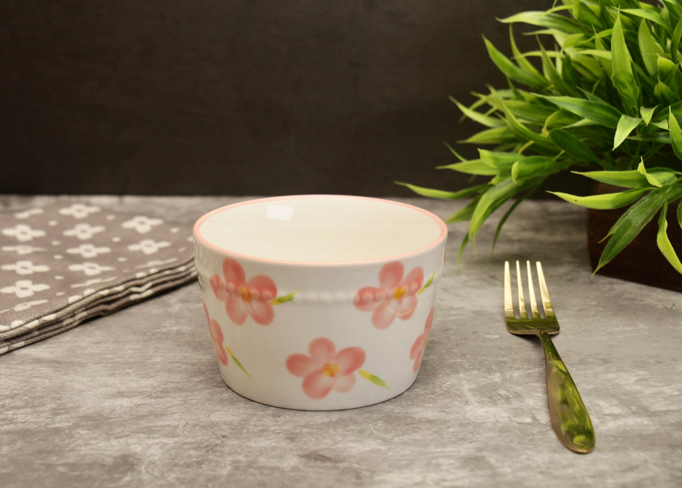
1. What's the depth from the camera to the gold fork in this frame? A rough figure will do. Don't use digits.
Forty-seven centimetres
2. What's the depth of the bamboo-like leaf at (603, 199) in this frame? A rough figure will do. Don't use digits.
Fifty-four centimetres
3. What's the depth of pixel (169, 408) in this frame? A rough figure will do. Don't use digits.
Forty-five centimetres
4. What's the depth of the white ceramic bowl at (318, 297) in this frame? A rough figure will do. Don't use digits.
Forty-two centimetres
